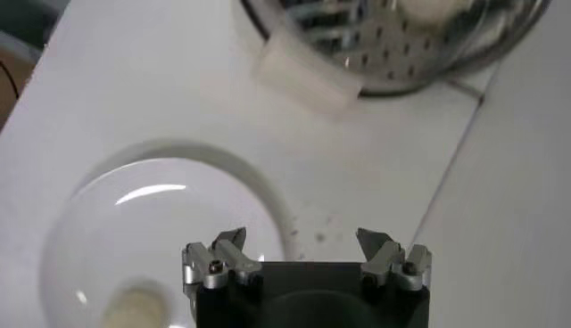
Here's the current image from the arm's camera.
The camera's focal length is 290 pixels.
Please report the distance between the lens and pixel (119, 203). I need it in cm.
39.4 cm.
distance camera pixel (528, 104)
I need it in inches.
19.5 in.
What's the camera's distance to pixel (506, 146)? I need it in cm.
49.5 cm.
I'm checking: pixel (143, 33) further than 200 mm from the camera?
Yes.
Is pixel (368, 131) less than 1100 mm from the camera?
Yes.
